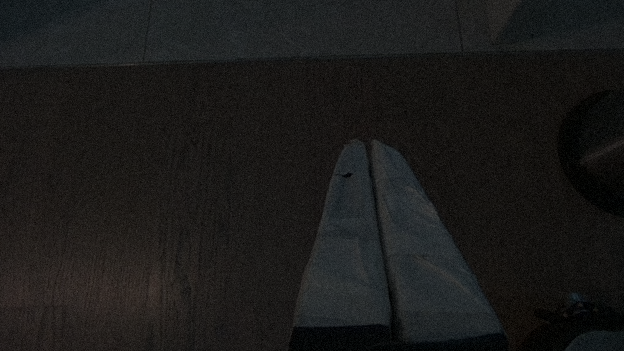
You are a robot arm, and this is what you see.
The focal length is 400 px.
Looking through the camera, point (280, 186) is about 26.6 inches away.
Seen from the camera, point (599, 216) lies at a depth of 24.7 inches.
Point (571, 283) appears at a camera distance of 23.7 inches.
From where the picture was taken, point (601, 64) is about 27.6 inches away.
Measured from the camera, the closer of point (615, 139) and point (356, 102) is point (615, 139).
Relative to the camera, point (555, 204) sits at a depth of 25.1 inches.
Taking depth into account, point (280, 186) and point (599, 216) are 21.1 inches apart.
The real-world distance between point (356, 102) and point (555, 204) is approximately 15.0 inches.
